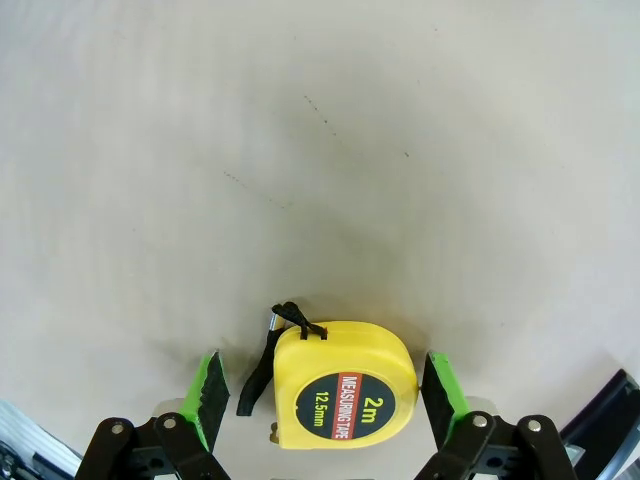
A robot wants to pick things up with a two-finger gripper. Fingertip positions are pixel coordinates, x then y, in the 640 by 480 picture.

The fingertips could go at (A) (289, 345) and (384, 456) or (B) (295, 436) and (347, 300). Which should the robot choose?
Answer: B

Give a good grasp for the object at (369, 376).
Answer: [[216, 381], [421, 378]]

